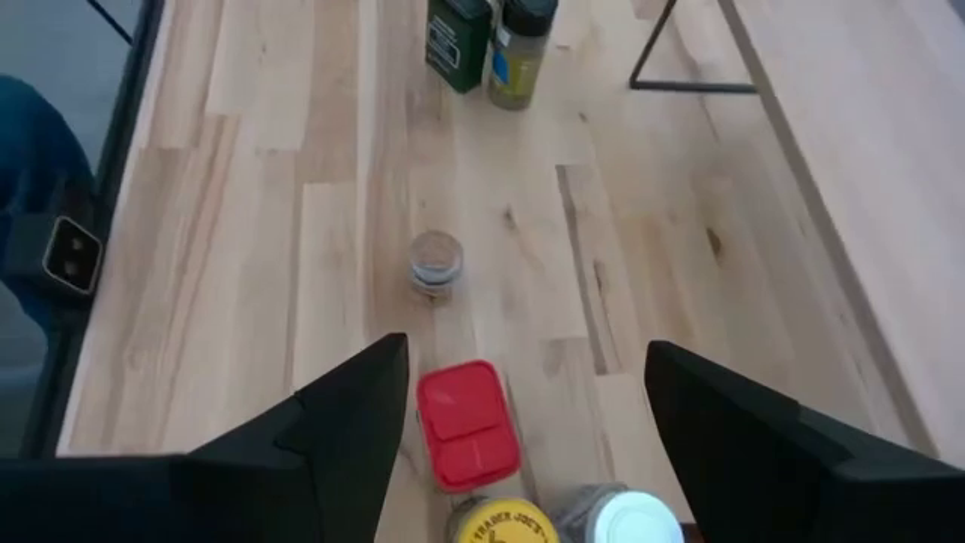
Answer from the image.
**Shift the hand to face the red lid: how much over and up or down (metres)?**
0.022 m to the left; 0.110 m down

**Would a 0.2 m advance of the TCP along its approach vector fall short of the red lid? (Y/N)**
N

